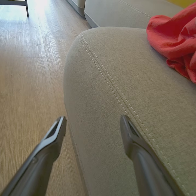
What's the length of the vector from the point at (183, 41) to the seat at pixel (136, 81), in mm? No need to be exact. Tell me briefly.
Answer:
Around 106 millimeters.
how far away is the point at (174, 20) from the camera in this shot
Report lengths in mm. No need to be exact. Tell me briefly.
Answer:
Around 233 millimeters.
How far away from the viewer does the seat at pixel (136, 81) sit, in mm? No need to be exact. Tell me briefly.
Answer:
191 millimeters, roughly.
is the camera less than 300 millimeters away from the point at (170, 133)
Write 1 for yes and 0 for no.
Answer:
1
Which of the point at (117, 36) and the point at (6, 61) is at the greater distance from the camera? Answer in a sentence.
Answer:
The point at (6, 61), it's more distant.
